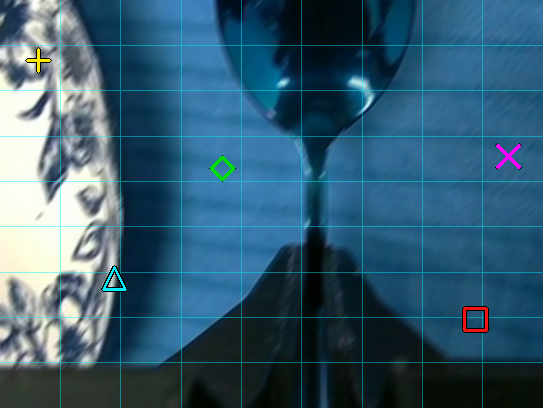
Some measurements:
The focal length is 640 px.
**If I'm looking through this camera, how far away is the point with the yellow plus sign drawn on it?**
6.7 inches

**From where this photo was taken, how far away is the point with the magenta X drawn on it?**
5.8 inches

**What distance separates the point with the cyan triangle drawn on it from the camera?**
6.3 inches

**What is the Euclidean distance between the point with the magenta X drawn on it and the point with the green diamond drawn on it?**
2.8 inches

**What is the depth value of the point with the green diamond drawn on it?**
6.7 inches

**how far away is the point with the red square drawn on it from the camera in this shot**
6.2 inches

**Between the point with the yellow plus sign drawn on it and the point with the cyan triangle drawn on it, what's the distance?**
2.4 inches

